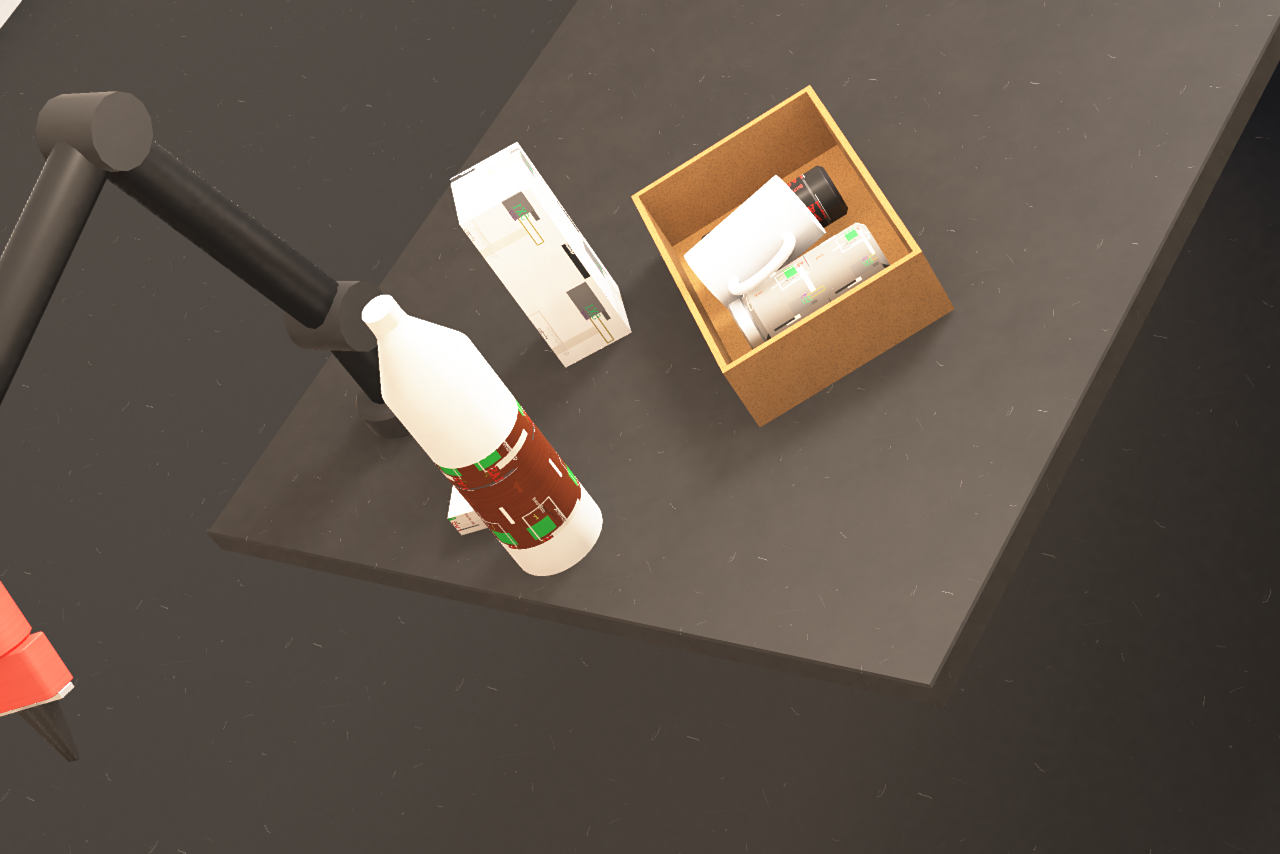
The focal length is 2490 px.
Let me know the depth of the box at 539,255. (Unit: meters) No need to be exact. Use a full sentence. Along the camera's viewing axis, the box at 539,255 is 2.3 m out.
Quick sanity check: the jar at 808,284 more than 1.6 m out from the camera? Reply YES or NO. YES
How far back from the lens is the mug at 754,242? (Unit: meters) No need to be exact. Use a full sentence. The mug at 754,242 has a depth from the camera of 2.2 m.
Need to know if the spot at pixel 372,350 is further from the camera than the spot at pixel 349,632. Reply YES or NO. NO
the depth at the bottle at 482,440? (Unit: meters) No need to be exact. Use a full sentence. From the lens, the bottle at 482,440 is about 2.1 m away.
